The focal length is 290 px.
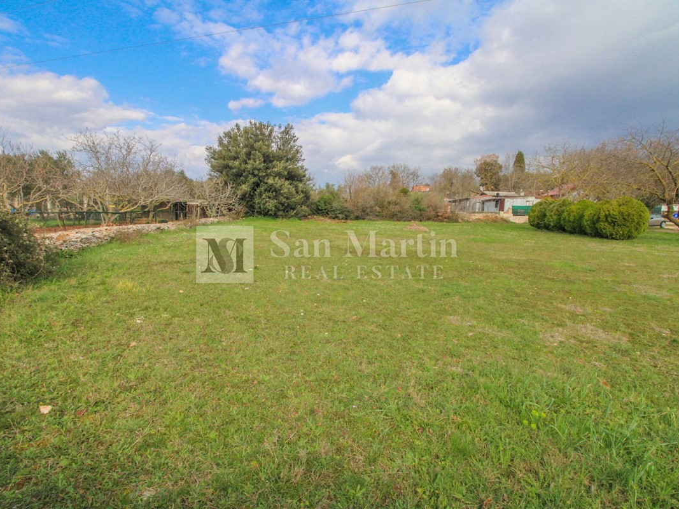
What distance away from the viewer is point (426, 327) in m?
3.58

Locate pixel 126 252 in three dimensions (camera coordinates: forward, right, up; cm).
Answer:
(712, -544, 4)

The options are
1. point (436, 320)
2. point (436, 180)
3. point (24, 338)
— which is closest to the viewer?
point (24, 338)

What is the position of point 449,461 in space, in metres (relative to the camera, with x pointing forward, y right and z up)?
(1.66, 0.61, -1.17)

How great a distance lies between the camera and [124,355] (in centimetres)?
258

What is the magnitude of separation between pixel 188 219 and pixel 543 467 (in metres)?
16.9

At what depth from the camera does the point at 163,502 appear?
4.51 ft

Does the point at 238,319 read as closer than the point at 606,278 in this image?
Yes

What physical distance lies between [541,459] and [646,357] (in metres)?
2.25

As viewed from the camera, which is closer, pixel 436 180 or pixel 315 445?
pixel 315 445

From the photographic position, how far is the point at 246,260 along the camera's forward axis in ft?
23.1

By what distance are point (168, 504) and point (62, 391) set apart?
4.66 feet

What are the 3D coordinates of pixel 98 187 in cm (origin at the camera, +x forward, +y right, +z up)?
(1229, -1066, 297)

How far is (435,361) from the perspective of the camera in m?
2.78

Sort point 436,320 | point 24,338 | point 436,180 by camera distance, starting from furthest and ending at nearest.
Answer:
point 436,180
point 436,320
point 24,338

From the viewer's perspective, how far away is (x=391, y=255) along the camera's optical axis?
8732 millimetres

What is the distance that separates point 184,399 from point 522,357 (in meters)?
3.02

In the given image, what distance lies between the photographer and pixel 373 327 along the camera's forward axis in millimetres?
3557

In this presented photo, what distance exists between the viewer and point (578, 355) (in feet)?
9.81

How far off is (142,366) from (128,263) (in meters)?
4.55

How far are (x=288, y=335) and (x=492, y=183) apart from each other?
163 ft

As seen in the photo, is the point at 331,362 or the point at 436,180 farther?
the point at 436,180

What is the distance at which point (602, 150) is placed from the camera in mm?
20510
